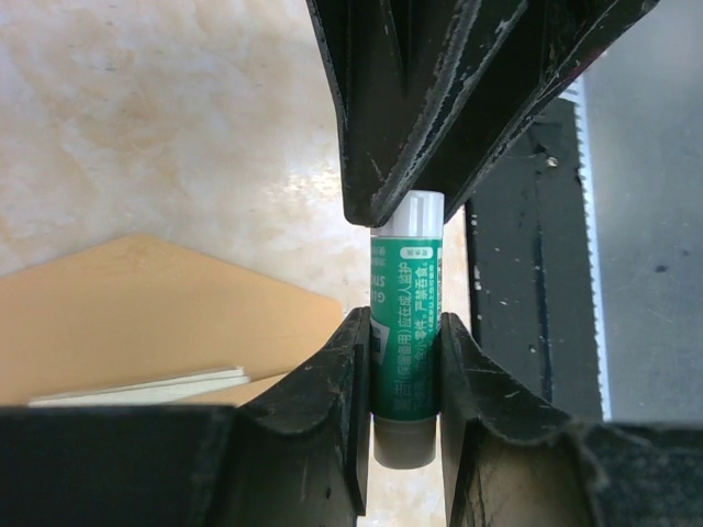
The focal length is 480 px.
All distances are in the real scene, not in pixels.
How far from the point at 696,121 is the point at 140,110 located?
1.696 feet

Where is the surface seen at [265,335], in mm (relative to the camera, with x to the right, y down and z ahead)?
(-48, 40, 274)

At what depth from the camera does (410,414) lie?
122 mm

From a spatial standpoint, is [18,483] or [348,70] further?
[348,70]

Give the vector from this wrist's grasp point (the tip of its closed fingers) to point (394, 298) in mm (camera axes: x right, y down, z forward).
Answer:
(-6, -11, -28)

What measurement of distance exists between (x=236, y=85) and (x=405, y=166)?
0.702 ft

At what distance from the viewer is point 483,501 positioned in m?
0.062

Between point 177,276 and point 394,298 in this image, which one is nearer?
point 394,298

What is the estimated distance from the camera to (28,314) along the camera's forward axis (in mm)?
236

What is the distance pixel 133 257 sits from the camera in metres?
0.253

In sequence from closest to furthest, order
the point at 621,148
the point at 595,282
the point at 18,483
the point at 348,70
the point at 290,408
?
the point at 18,483 < the point at 290,408 < the point at 348,70 < the point at 595,282 < the point at 621,148

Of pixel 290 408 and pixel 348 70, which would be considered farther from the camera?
pixel 348 70

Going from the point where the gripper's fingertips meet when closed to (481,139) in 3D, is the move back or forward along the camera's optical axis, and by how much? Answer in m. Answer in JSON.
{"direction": "back", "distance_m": 0.031}

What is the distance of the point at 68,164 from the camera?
24.9 cm

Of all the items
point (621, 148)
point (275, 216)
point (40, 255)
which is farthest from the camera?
point (621, 148)

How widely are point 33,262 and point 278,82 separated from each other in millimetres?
162

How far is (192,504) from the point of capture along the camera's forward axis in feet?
0.114

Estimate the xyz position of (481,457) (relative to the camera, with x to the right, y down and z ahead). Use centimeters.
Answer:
(1.7, 2.6, 6.1)

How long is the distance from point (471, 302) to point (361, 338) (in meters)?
0.229

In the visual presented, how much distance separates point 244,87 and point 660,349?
40.2 cm

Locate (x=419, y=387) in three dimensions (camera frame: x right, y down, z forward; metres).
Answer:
(0.018, 0.032, 0.122)

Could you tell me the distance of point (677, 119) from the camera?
44.5cm

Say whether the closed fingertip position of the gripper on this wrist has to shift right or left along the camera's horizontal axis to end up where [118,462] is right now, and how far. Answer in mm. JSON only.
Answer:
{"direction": "left", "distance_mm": 32}

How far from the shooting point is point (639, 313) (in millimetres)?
392

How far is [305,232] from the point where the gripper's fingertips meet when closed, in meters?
0.154

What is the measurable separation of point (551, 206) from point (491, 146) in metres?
0.280

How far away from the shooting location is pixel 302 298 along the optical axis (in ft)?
0.933
